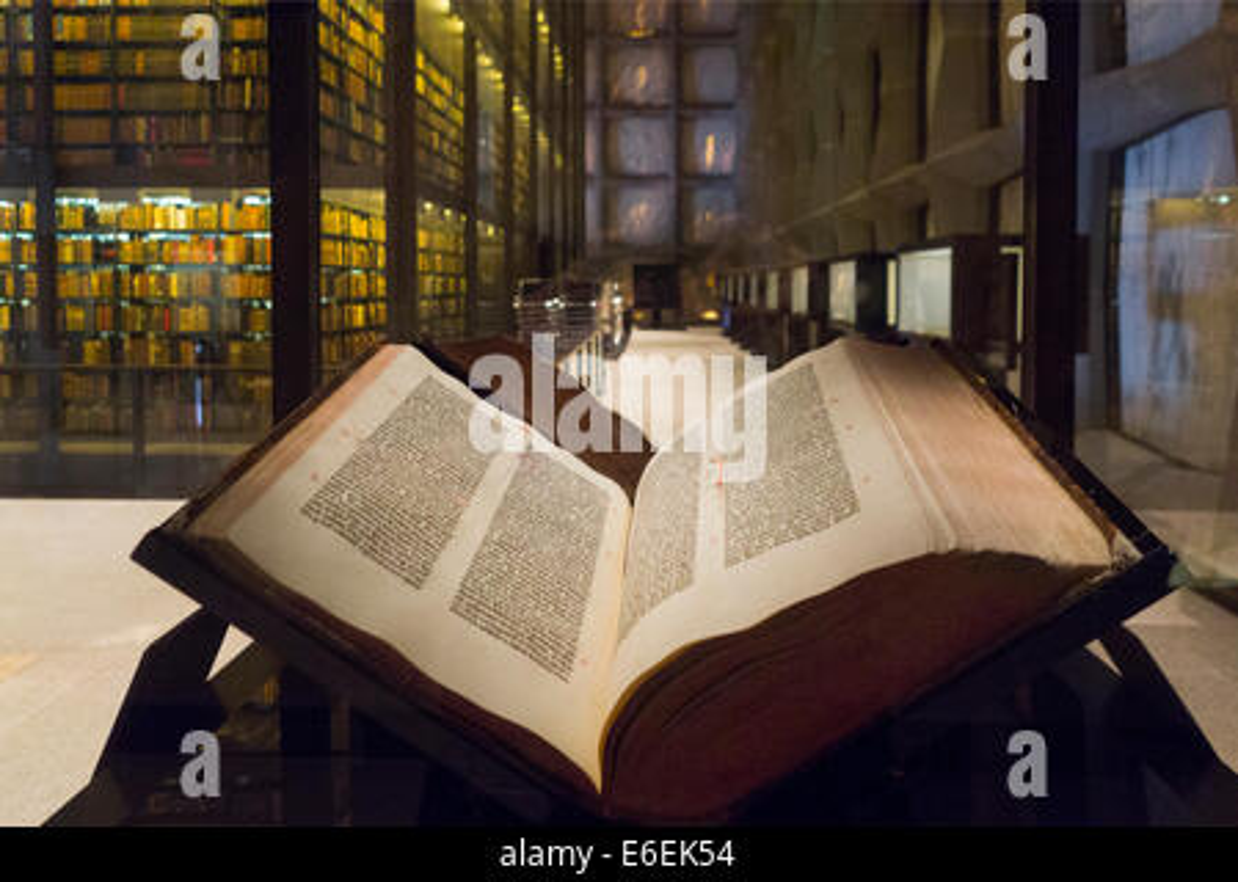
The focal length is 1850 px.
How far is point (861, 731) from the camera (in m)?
1.03
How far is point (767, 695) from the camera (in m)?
1.03
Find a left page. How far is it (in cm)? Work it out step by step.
Pixel: (445, 547)
Edge pixels: (290, 436), (605, 662)
Apparent span = sqrt((605 - 290)^2 + (662 - 436)^2) = 388 px
True span ≈ 23.9 cm
Depth = focal length * true span / apparent span = 1850 * 23.9 / 388 = 114.0 cm
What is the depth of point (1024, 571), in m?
0.99
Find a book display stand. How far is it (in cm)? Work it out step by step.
Pixel: (475, 775)
Edge pixels: (111, 734), (1170, 693)
Apparent span = sqrt((1170 - 111)^2 + (734 - 693)^2) = 1060 px
True span ≈ 63.2 cm
Depth = focal length * true span / apparent span = 1850 * 63.2 / 1060 = 110.3 cm
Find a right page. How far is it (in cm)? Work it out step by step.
Pixel: (770, 514)
Edge pixels: (610, 679), (889, 423)
Apparent span = sqrt((889 - 610)^2 + (679 - 423)^2) = 379 px
True span ≈ 22.9 cm
Depth = focal length * true span / apparent span = 1850 * 22.9 / 379 = 111.8 cm
